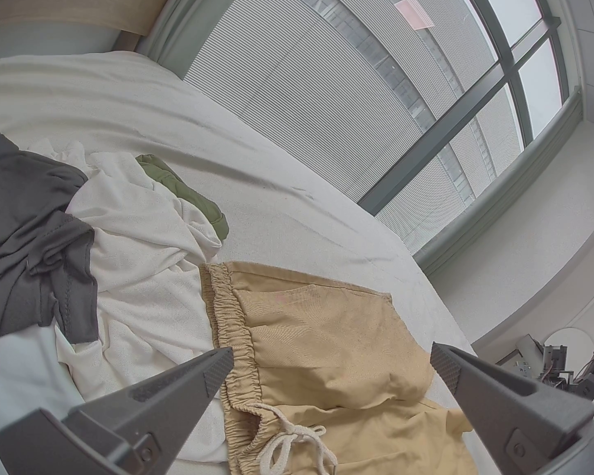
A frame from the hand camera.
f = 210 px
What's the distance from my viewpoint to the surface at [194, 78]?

About 83.6 cm

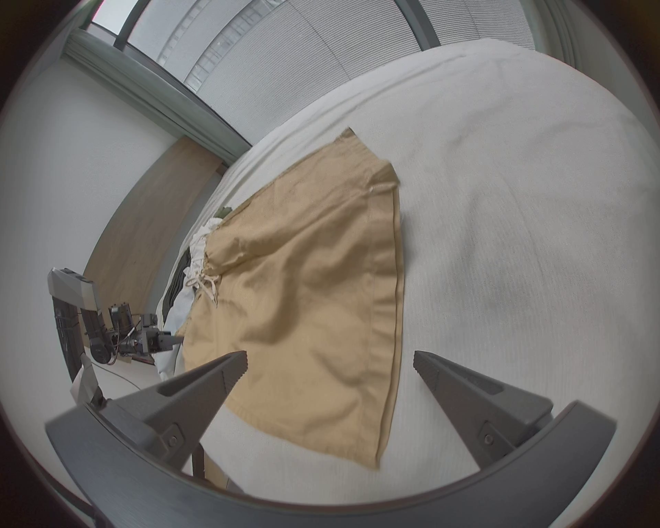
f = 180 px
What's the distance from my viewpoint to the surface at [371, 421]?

About 9.9 cm

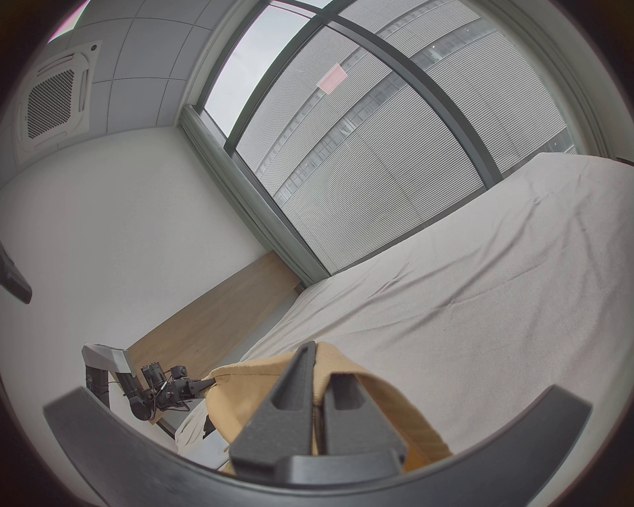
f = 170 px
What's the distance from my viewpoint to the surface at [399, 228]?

About 107.1 cm

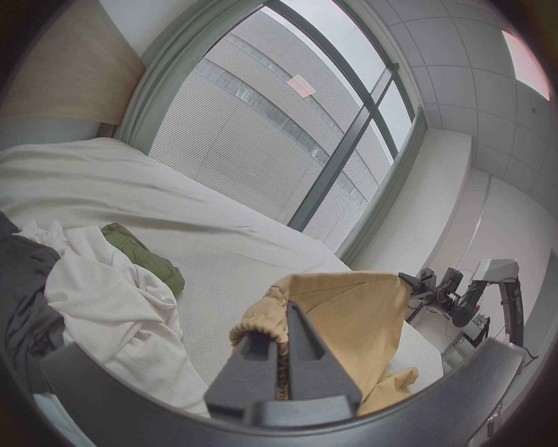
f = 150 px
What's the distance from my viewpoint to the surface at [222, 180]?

About 103.6 cm

